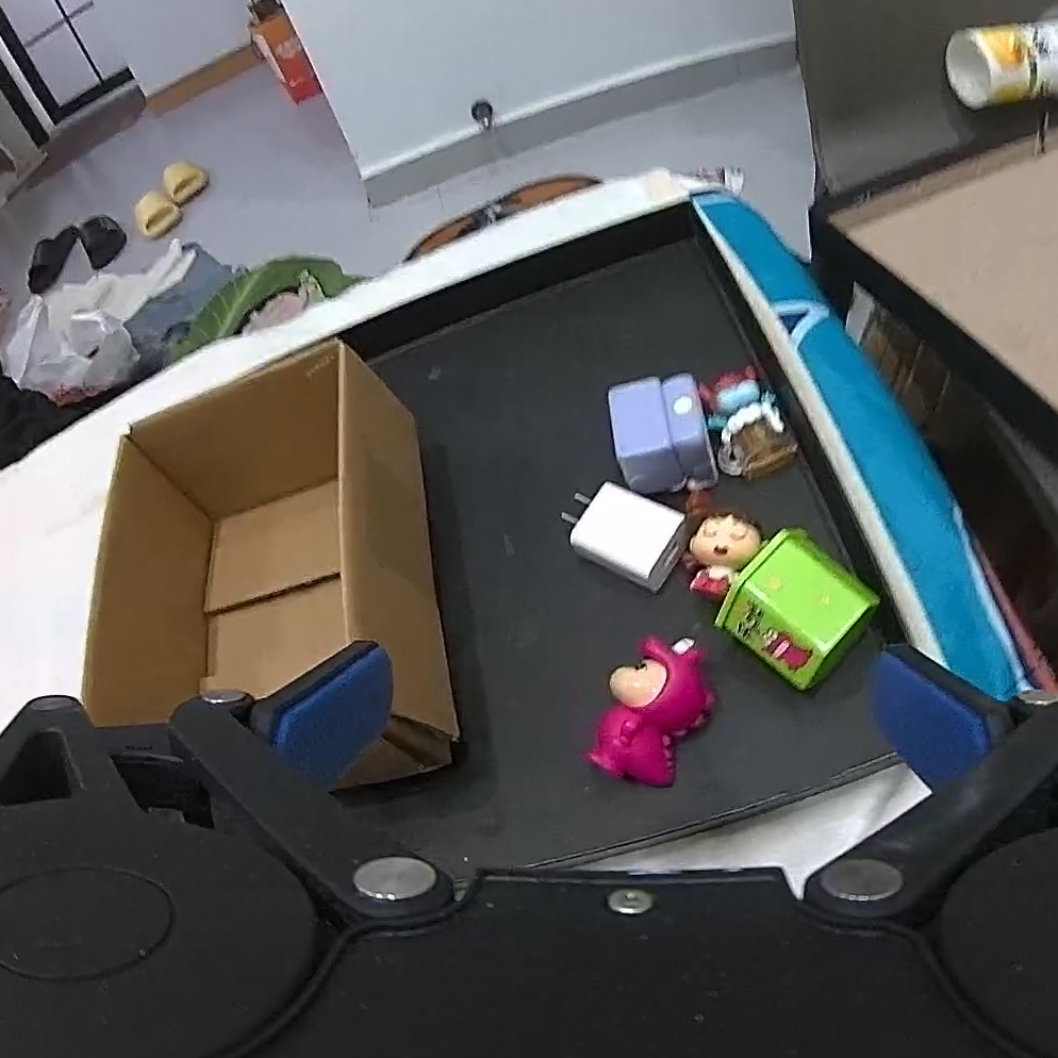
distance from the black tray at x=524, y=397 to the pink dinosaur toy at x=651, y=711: 8.6 inches
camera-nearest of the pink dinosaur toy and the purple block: the pink dinosaur toy
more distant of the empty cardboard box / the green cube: the empty cardboard box
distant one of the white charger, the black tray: the black tray
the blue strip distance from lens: 15.7 inches
